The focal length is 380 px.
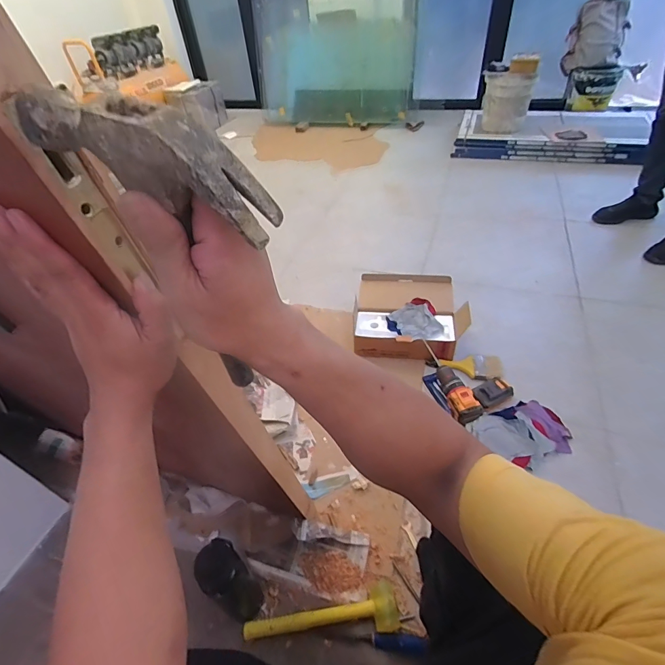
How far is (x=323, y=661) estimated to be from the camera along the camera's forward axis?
2.467 feet

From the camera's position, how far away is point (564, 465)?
994mm

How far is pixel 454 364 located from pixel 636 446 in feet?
1.701

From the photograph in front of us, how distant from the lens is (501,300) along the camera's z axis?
1.422m

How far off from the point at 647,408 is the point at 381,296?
853 mm

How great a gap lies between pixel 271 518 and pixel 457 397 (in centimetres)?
54.2

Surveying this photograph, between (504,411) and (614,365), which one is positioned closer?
(504,411)

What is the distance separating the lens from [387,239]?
1.897 meters

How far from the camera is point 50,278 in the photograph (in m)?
0.274

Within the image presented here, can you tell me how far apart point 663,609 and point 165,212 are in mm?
326

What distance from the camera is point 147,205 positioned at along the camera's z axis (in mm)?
193

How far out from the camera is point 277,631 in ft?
2.553

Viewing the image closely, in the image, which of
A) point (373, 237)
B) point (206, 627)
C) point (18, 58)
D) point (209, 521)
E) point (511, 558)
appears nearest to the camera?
point (18, 58)

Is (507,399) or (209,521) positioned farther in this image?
(507,399)

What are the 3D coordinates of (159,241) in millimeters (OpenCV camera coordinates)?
(-91, -48, 201)

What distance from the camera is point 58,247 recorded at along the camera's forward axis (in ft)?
0.868

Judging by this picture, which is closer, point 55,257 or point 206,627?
point 55,257

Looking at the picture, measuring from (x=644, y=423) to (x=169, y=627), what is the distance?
1.248m

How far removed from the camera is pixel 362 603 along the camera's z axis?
0.794m

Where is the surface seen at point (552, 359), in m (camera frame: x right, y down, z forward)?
(0.737, 0.090, 1.286)

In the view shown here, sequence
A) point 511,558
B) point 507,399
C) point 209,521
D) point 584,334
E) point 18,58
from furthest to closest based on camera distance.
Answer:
1. point 584,334
2. point 507,399
3. point 209,521
4. point 511,558
5. point 18,58

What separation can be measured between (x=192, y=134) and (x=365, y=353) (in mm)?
1167

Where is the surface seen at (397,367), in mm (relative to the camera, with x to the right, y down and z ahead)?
(216, 115, 1261)
